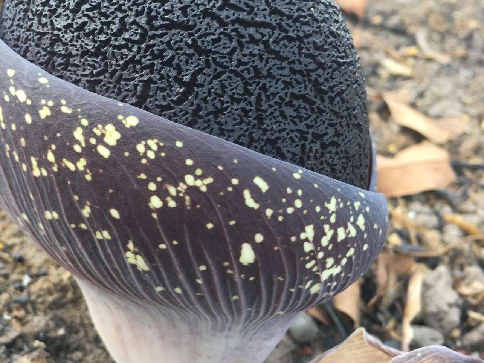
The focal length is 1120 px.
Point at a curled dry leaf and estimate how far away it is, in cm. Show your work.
Location: (422, 121)
Edge pixels: (380, 97), (458, 136)
Span in pixels = sqrt((458 - 380)^2 + (136 - 97)^2) = 87 px
Physical span: about 3.2 cm
Depth = focal length * physical span / span in pixels = 1120 * 3.2 / 87 = 41.2 cm
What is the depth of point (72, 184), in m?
0.23
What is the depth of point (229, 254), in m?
0.23
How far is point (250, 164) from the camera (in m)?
0.22
